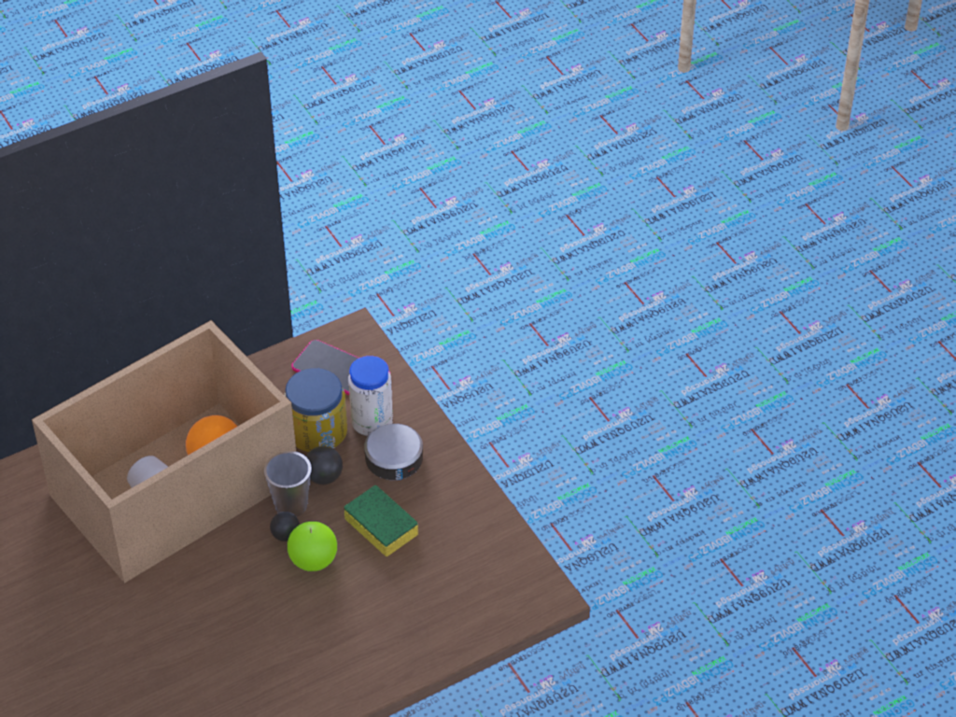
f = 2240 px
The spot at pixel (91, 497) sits 10 feet from the camera.
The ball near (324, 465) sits 11 feet from the camera.
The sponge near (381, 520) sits 10 feet from the camera.
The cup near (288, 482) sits 11 feet from the camera.
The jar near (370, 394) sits 11 feet from the camera.
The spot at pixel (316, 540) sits 10 feet from the camera.
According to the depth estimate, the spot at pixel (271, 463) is 10 feet from the camera.
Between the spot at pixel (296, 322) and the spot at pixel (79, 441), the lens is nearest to the spot at pixel (79, 441).
